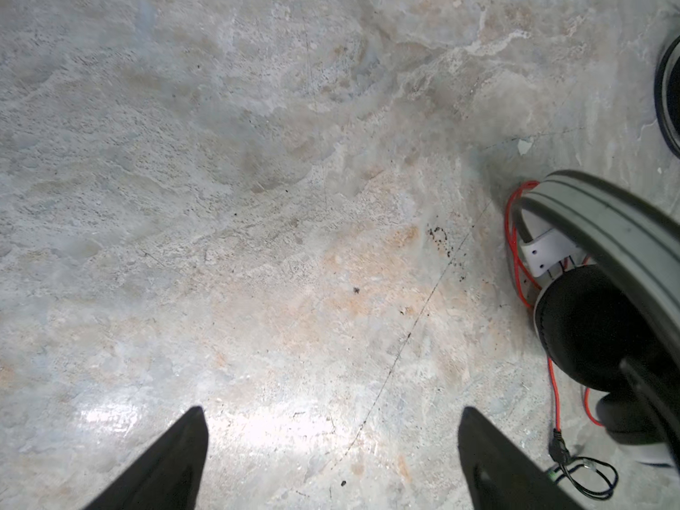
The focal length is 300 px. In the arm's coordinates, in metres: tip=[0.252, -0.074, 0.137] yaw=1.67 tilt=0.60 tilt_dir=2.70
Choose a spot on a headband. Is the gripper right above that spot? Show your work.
Headband: pixel (636, 259)
Spot straight below the gripper: (266, 330)
Gap right in the picture: about 0.169 m
Gap up in the picture: about 0.046 m
Picture right, in the arm's axes = (cos(yaw), sin(yaw)) = (cos(1.67), sin(1.67)) = (-0.099, 0.995)
Picture up, in the arm's axes = (-sin(yaw), cos(yaw)) = (-0.995, -0.099)
Move = gap right * picture right + gap up * picture up = 0.169 * (-0.099, 0.995) + 0.046 * (-0.995, -0.099) = (-0.063, 0.164) m
Target = tip + move = (0.252, -0.074) + (-0.063, 0.164) = (0.189, 0.090) m
Length of the move = sqrt((-0.063)^2 + 0.164^2) = 0.176 m
Lined up (within 0.02 m)? 0.176 >= 0.02, so no
